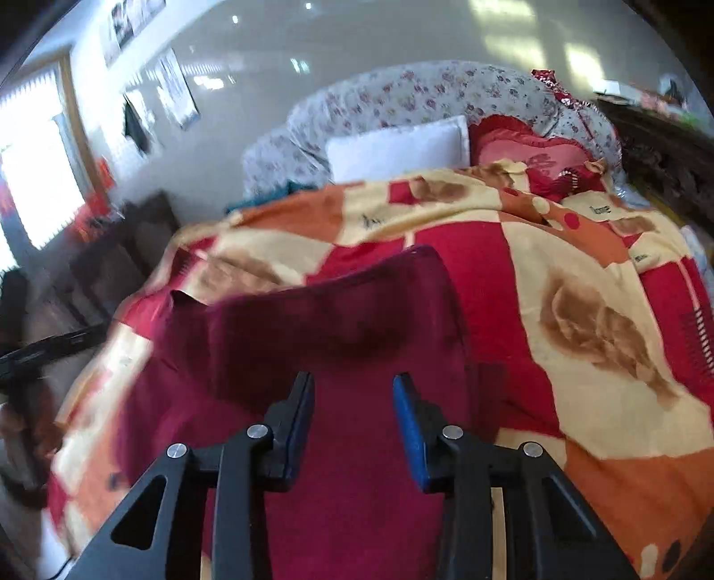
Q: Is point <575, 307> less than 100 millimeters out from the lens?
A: no
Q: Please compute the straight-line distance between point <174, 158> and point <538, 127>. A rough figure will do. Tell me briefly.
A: Somewhere around 1809 millimeters.
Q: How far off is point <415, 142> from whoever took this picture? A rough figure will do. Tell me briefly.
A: The depth is 597 millimeters.
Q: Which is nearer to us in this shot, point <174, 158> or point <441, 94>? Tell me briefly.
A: Going with point <441, 94>.
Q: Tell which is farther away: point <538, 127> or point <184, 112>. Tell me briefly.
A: Point <184, 112> is further away.
